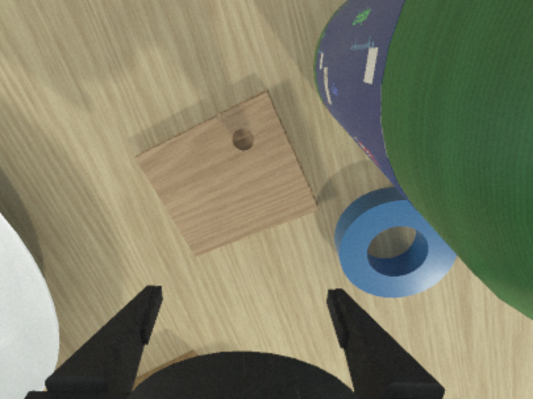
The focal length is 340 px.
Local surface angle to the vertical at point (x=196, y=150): 90°
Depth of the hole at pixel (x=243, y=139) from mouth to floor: 0.5 centimeters
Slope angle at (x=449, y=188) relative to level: 64°
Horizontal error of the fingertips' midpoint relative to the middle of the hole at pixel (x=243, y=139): 5.1 centimeters
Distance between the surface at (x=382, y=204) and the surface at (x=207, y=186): 9.4 centimeters
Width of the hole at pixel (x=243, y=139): 1.2 centimeters
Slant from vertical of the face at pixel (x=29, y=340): 63°
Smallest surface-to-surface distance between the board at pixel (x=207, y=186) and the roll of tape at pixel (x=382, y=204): 1.6 centimeters
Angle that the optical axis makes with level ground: 67°
